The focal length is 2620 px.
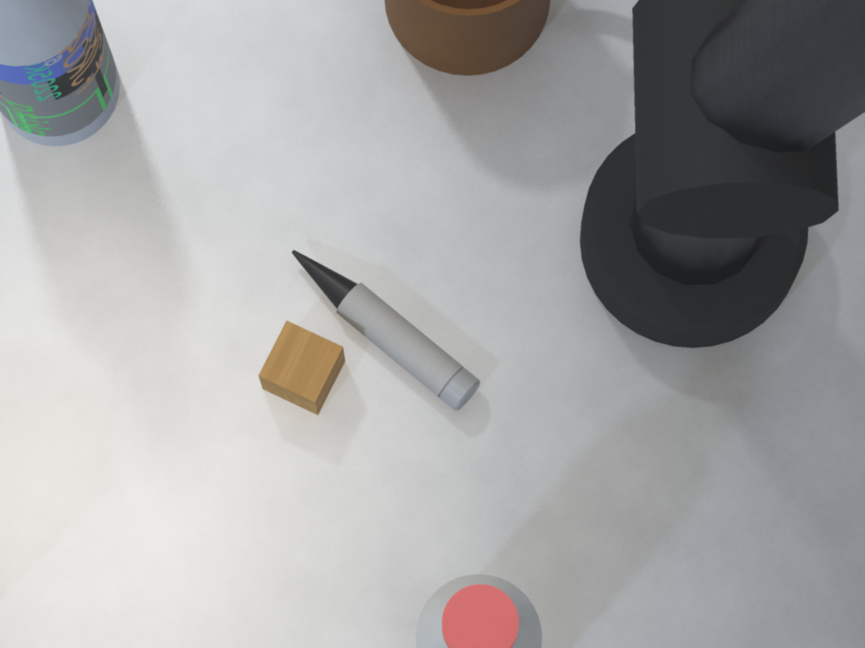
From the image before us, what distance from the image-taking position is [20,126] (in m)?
1.20

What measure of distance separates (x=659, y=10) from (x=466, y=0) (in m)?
0.24

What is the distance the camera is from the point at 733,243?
3.614ft

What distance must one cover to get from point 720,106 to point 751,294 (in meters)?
0.21

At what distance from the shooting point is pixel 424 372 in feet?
3.86

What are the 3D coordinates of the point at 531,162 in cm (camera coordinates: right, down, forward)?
(4.6, -7.5, 121.6)

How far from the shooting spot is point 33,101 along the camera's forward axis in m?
1.16

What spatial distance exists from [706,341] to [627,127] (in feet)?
0.37

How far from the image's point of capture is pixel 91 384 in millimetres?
1191

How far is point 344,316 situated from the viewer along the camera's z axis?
3.890 feet

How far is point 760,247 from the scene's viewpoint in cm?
116.9

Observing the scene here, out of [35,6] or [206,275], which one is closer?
[35,6]

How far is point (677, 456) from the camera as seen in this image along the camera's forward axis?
1.18 meters

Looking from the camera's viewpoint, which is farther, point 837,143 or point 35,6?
point 837,143

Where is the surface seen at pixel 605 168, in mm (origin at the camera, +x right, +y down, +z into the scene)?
(78, -70, 1179)

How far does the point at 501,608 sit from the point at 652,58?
0.724 ft

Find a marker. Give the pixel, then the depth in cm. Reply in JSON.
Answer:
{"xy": [394, 335], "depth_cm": 117.8}

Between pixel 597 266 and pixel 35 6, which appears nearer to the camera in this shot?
pixel 35 6
